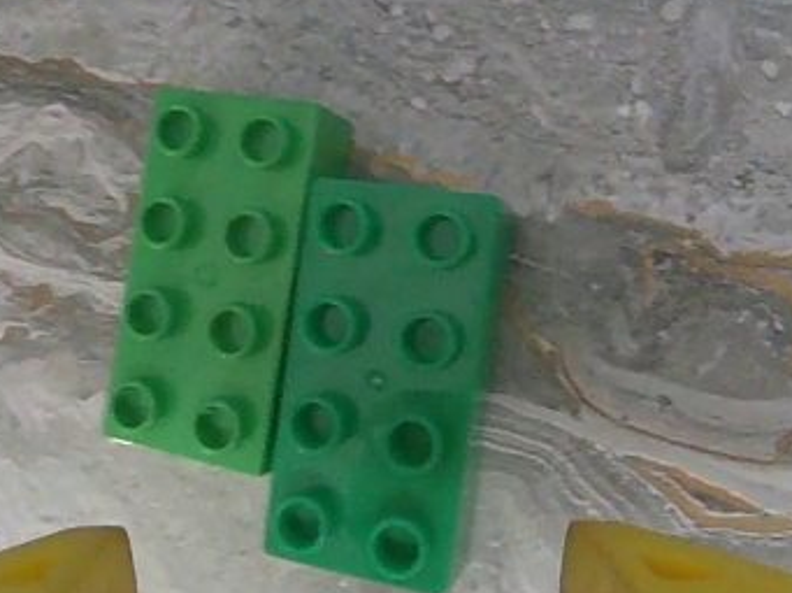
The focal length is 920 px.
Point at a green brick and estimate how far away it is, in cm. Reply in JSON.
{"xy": [233, 170], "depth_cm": 15.7}
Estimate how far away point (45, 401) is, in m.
0.189
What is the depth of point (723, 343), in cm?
14.9
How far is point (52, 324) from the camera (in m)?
0.189
